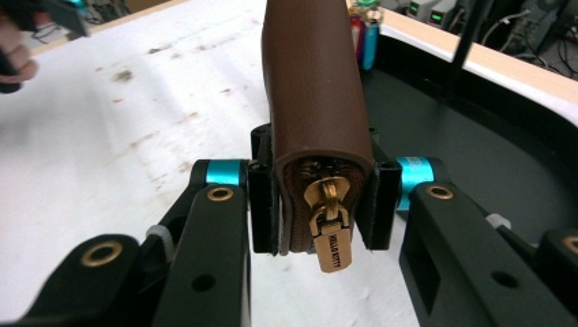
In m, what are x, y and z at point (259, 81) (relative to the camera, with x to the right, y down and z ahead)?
(-0.035, -0.099, 0.358)

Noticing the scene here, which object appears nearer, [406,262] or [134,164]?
[406,262]

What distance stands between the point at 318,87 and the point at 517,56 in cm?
172.8

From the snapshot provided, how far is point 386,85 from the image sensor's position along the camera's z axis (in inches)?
12.92

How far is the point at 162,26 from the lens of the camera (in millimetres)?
486

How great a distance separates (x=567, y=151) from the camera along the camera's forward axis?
0.768ft

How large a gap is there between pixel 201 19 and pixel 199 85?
192mm

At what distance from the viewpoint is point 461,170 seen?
246mm

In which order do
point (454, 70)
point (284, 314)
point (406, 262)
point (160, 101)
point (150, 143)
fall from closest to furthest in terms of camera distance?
point (406, 262)
point (284, 314)
point (454, 70)
point (150, 143)
point (160, 101)

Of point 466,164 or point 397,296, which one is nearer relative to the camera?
point 397,296

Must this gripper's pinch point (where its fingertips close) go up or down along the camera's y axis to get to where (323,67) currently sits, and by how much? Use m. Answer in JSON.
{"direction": "up", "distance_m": 0.037}

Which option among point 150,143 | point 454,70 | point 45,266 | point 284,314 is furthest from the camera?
point 150,143

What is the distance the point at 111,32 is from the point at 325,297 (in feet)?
1.760

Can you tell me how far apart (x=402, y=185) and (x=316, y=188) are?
2.6 centimetres

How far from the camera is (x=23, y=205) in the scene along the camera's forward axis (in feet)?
0.885

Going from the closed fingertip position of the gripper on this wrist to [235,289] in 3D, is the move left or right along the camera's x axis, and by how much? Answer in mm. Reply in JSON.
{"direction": "left", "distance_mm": 18}

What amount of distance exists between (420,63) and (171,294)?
340mm

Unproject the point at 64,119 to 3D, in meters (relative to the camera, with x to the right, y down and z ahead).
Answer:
(-0.264, -0.052, 0.347)

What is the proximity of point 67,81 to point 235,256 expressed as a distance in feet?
1.552

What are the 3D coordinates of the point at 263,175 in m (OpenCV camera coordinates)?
(-0.007, 0.004, 0.087)

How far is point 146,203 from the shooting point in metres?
0.256

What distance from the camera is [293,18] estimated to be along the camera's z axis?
0.104 metres

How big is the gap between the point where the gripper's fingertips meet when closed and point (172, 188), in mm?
190

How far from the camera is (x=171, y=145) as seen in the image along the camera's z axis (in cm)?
30.1

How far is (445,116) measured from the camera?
0.944 ft

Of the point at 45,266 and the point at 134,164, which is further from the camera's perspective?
the point at 134,164

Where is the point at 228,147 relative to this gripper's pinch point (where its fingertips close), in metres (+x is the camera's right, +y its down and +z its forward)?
(-0.068, -0.021, 0.178)
